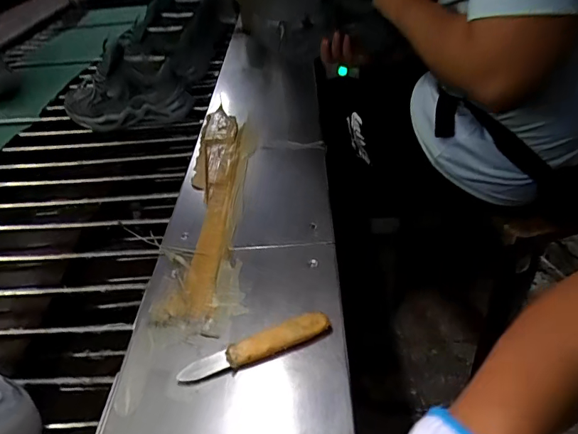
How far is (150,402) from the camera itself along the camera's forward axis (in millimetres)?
430

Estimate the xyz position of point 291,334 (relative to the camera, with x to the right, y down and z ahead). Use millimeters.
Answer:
(2, 124, 468)

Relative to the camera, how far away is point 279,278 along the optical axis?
552 mm

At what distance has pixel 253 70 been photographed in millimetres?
1178

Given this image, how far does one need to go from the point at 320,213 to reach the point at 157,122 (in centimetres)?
47.3

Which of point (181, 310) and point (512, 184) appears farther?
point (512, 184)

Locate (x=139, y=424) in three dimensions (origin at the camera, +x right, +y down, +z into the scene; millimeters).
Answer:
(-138, 192, 412)

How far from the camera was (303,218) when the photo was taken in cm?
64.1

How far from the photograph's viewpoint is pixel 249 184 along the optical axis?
711 mm

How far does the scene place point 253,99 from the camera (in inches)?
52.92

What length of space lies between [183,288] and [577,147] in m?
0.606

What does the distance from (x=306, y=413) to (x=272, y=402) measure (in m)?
0.035

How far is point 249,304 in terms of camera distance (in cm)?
52.0

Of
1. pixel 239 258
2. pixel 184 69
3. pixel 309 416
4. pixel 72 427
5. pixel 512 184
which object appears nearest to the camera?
pixel 309 416

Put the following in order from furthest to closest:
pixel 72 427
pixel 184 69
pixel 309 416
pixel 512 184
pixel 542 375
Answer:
pixel 184 69 → pixel 72 427 → pixel 512 184 → pixel 309 416 → pixel 542 375

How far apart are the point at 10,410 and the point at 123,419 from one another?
105 mm

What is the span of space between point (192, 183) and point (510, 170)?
499mm

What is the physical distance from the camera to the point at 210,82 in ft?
3.471

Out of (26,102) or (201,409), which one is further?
(26,102)

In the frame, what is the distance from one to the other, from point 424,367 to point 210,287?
2.996 feet

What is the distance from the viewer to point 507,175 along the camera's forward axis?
2.280 feet

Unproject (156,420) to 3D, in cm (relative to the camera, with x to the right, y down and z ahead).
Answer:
(-12.4, 19.0, 41.7)

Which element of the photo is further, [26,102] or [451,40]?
[26,102]
